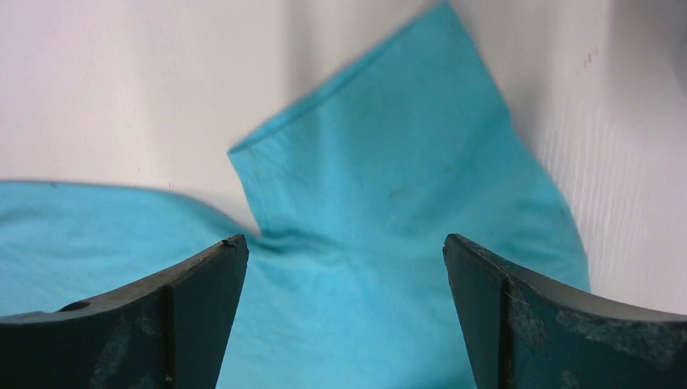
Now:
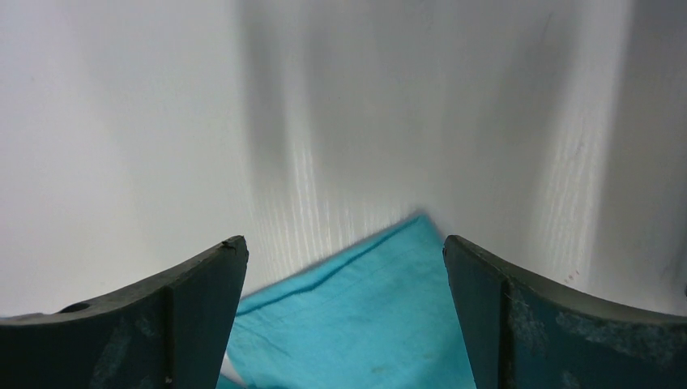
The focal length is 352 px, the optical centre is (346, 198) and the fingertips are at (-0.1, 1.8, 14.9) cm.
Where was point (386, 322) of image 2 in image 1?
[406, 131]
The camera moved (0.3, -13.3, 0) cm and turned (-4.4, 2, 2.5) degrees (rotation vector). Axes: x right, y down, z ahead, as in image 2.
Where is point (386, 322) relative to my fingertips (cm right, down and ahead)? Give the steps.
Match in image 1: (406, 131)
Lens distortion: small
Corrected for the turn = (406, 131) rotated by (4.4, -2, -2.5) degrees = (391, 101)
Parallax in y = 101 - 322 = -221 px
Pixels from centre = 101 - 198 = -97 px
Depth = (focal length * move down - pixels from centre * move ahead) / parallax = (352 * (-13.3) - (-97) * 0) / (-221) = (-4681.6 - 0) / (-221) = -4681.6 / (-221) = 21.2 cm
Right of the camera = (x - centre x) * depth / focal length = (386 - 346) * 21.2 / 352 = 2.4 cm
Down from the camera = (y - centre y) * depth / focal length = (322 - 198) * 21.2 / 352 = 7.5 cm
Offset = (right, down, depth) - fingertips = (2.4, 7.5, 21.2) - (-0.1, 1.8, 14.9) = (2.5, 5.7, 6.3) cm
Between the fingers? no
